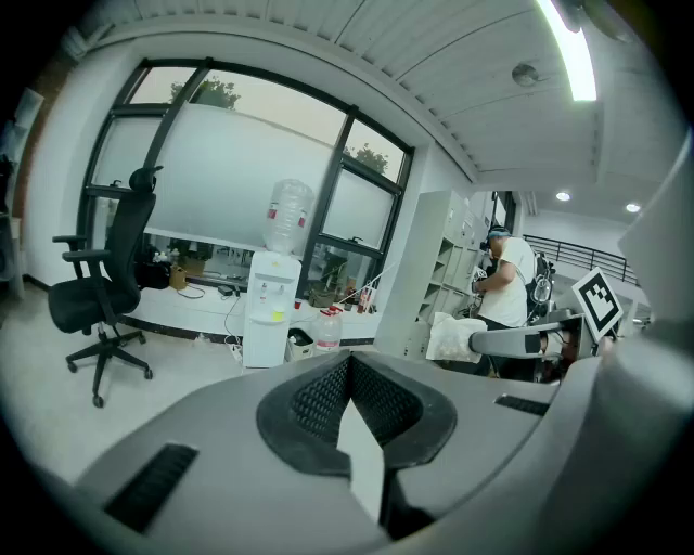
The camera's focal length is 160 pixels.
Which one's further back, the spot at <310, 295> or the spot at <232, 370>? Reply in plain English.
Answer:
That would be the spot at <310, 295>.
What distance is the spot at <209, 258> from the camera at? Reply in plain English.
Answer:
53.3 inches, roughly.
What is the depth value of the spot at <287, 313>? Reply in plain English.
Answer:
The depth is 41.9 inches.
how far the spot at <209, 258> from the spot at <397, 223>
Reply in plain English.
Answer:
Best guess: 83.9 inches.
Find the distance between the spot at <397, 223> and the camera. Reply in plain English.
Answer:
Around 76.6 inches.
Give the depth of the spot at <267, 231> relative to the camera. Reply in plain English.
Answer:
Approximately 37.8 inches.
